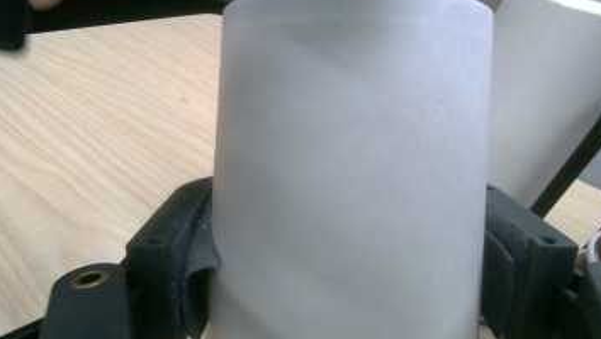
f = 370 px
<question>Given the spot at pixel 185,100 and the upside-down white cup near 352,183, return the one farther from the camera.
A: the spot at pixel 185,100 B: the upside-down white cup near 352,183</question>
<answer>A: the spot at pixel 185,100</answer>
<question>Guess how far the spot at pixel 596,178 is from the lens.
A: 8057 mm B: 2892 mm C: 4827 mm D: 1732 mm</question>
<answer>D: 1732 mm</answer>
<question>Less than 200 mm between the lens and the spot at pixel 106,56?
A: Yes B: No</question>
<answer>B: No</answer>
